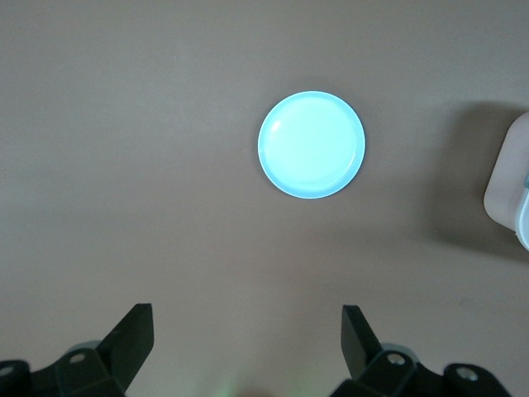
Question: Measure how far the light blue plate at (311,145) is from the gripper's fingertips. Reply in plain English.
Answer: 17.7 inches away.

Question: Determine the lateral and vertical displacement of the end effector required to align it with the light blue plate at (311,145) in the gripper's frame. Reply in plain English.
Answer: It's 3.5 inches to the right and 5.0 inches up in the gripper's frame.

